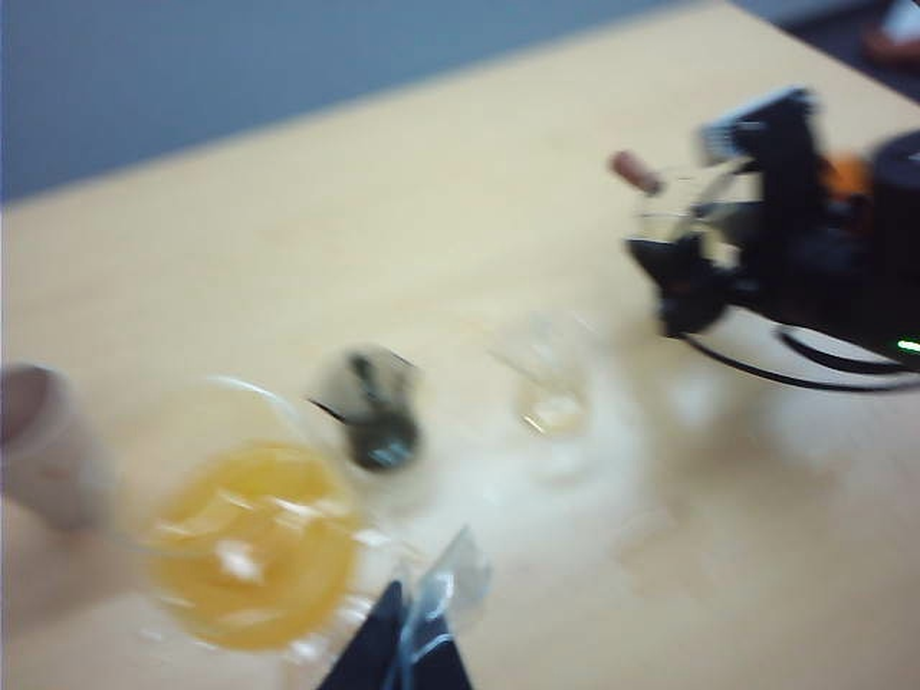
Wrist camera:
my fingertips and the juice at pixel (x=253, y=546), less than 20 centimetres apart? yes
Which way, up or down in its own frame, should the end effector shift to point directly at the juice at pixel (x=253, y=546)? down
